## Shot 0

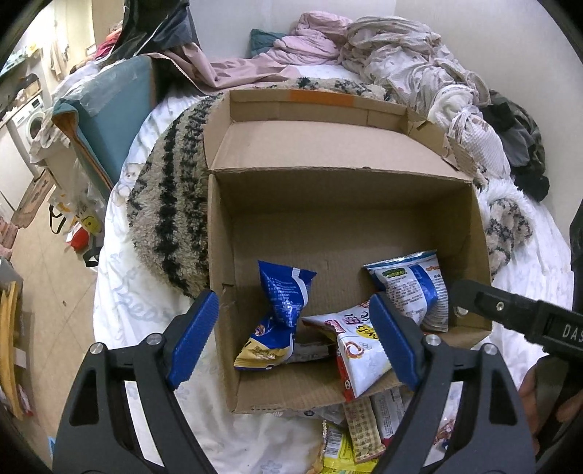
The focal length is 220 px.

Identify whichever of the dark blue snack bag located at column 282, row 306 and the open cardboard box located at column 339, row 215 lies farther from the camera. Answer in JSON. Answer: {"answer": "open cardboard box"}
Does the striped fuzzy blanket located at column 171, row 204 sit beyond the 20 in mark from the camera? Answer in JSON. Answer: {"answer": false}
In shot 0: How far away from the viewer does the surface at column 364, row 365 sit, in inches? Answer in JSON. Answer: {"answer_in": 5.7}
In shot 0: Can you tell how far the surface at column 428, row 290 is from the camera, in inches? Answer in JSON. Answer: {"answer_in": 8.3}
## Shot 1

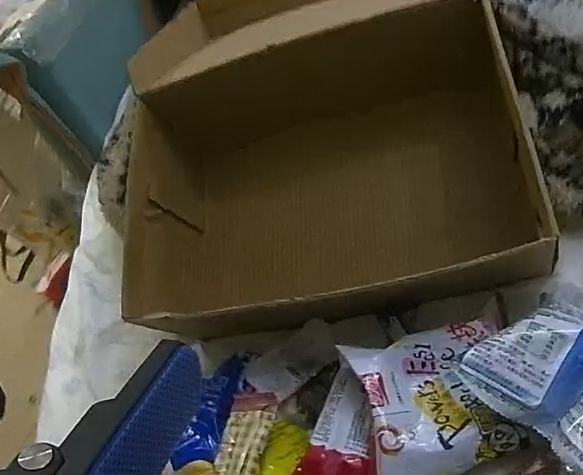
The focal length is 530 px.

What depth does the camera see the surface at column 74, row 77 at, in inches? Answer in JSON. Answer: {"answer_in": 28.1}
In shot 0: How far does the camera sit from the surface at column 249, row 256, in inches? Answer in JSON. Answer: {"answer_in": 9.7}
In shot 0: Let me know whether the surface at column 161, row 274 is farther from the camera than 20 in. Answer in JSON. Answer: {"answer": false}
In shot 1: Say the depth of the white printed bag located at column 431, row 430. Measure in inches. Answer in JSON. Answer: {"answer_in": 10.0}
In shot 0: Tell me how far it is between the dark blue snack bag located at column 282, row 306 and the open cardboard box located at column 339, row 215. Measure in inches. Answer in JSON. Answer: {"answer_in": 5.5}
